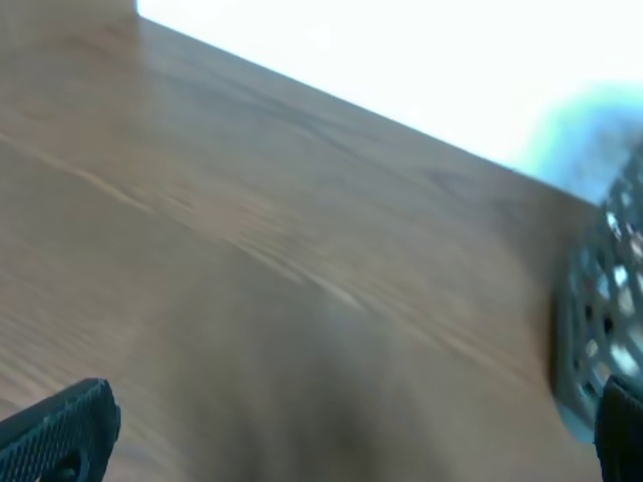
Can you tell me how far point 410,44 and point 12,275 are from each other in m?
0.51

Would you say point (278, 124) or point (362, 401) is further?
point (278, 124)

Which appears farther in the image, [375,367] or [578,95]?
[578,95]

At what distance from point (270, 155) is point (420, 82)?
0.787 ft

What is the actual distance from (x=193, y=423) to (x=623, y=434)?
28.0 centimetres

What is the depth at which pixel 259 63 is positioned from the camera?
696mm

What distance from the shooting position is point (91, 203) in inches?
16.67

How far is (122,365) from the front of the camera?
0.32 metres

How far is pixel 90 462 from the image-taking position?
3.58 inches

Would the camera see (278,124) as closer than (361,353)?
No

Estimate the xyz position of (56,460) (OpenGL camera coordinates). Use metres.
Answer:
(-0.047, -0.039, -0.082)

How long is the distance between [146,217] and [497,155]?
46.6 cm

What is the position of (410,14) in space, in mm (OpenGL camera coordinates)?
(113, 285, -576)

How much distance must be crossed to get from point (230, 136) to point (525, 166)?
398 mm

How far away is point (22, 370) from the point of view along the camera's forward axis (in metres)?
0.30

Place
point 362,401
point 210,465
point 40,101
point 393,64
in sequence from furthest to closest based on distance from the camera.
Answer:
point 393,64
point 40,101
point 362,401
point 210,465

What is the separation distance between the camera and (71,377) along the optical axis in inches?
12.17

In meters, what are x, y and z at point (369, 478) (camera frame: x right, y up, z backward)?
(0.032, -0.157, -0.302)

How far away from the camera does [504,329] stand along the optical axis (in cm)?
41.8

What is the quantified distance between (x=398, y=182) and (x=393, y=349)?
0.24 meters

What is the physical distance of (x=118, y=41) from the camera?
2.136ft

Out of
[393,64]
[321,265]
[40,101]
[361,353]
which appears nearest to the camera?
[361,353]

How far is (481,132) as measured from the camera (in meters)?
0.62
